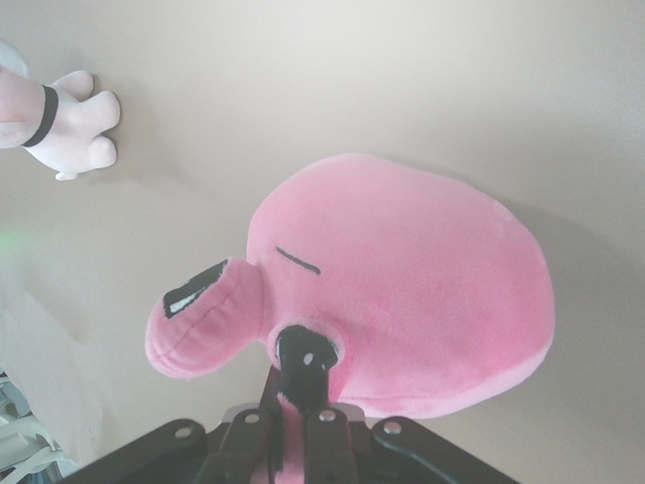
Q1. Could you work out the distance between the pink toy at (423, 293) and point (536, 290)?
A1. 0.07 m

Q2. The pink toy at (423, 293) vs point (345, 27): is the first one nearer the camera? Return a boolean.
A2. true

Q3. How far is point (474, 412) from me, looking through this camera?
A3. 0.32 m

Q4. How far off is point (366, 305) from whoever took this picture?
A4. 0.17 m

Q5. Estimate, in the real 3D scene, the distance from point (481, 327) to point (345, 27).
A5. 0.25 m

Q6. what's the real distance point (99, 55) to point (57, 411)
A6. 0.75 m

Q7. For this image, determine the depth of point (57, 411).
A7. 0.82 m

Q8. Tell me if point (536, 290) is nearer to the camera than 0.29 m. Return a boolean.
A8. true

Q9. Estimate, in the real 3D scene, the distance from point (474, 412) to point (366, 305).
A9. 0.22 m

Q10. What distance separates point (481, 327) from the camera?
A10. 0.18 m

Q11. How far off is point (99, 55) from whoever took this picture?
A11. 0.47 m

